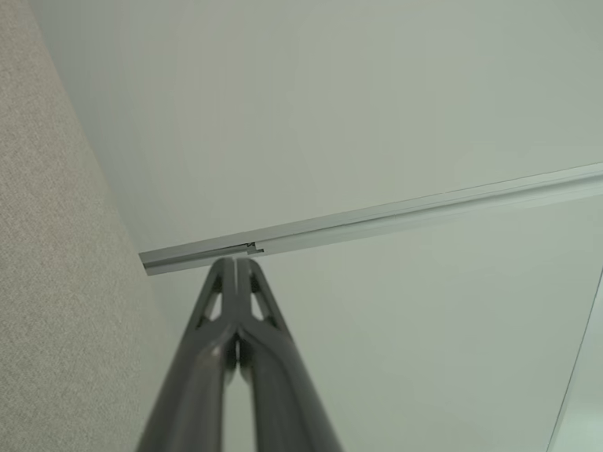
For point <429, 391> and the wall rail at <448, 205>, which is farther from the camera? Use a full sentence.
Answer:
Given point <429, 391> and the wall rail at <448, 205>, the farther one from the lens is point <429, 391>.
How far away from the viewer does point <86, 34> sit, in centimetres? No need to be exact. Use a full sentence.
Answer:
The range from the camera to point <86, 34> is 55 centimetres.
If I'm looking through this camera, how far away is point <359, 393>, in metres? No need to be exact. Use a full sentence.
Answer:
Looking through the camera, point <359, 393> is about 0.98 metres away.
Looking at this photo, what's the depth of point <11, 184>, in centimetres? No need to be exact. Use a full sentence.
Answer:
Relative to the camera, point <11, 184> sits at a depth of 22 centimetres.
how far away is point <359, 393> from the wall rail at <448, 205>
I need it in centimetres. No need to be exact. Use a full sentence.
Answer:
distance from the wall rail at <448, 205> to point <359, 393> is roughly 52 centimetres
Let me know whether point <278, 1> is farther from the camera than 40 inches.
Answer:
No.
